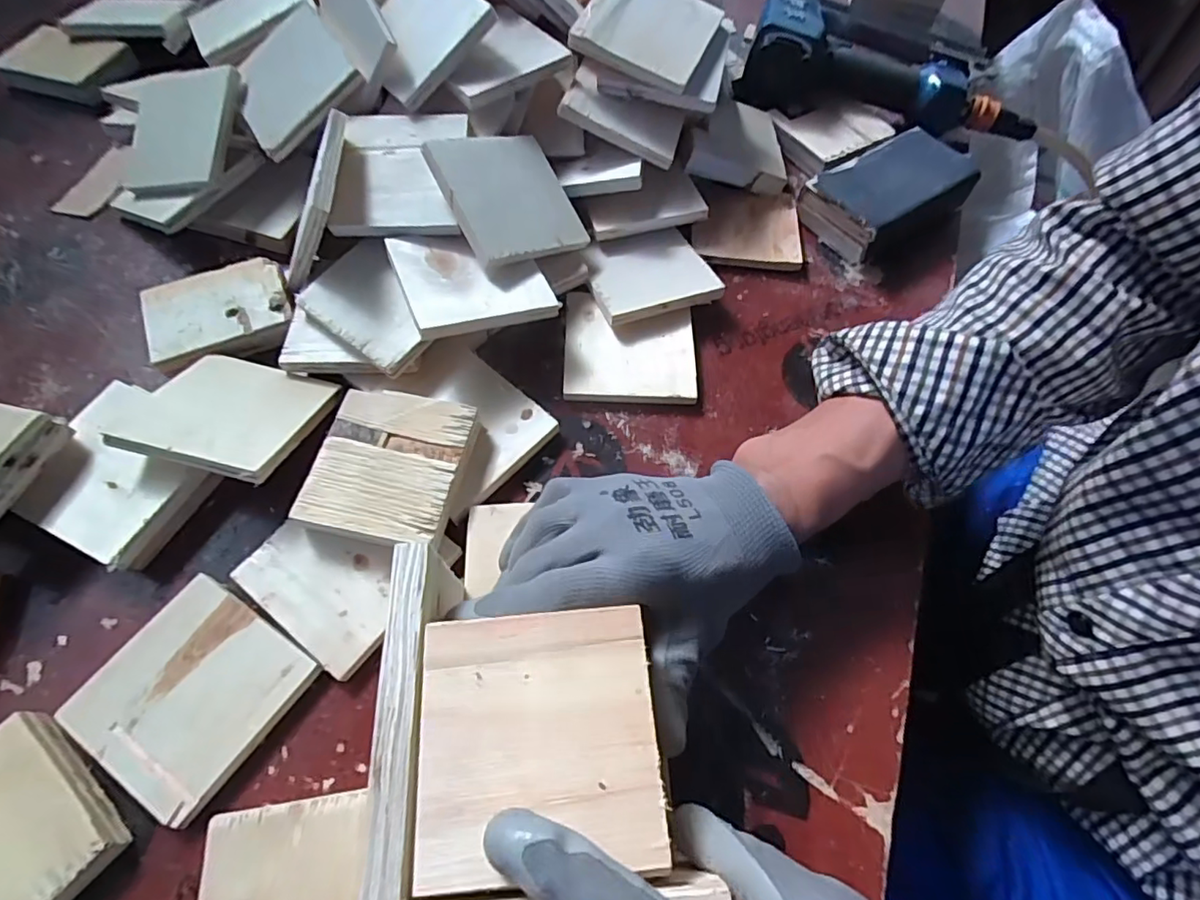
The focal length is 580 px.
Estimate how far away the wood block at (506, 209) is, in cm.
39.8
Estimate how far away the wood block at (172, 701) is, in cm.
29.8
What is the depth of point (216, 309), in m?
0.39
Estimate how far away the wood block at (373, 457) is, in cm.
34.3
